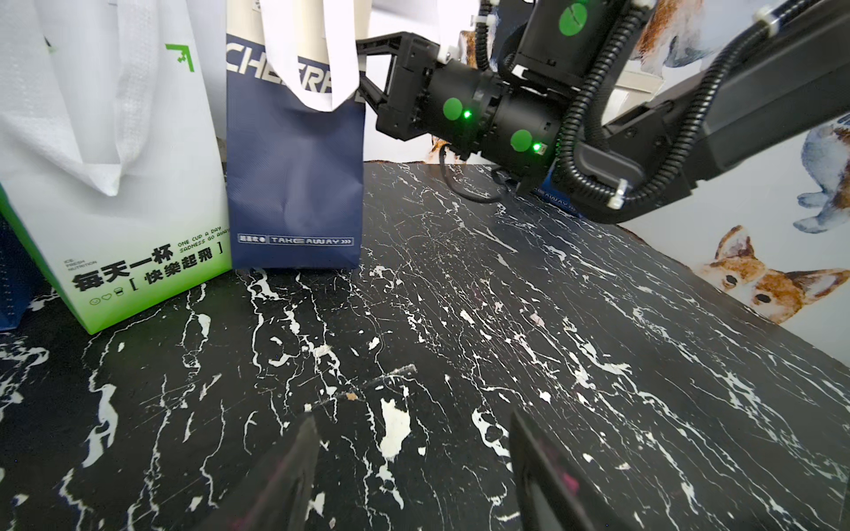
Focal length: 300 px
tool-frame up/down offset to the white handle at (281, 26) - 5.1 in up
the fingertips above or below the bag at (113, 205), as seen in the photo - below
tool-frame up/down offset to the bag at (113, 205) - 1.1 in up
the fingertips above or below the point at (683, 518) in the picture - above
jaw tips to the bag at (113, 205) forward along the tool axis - 5.2 in
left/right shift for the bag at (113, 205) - 8.1 in left
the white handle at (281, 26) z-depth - 8.1 in
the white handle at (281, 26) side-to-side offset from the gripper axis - 3.7 in left
